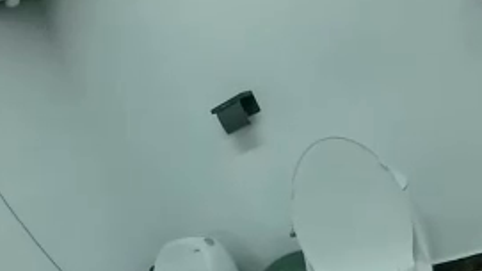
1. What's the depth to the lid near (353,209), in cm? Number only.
74.7
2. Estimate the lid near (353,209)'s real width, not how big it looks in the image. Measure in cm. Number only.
34.0
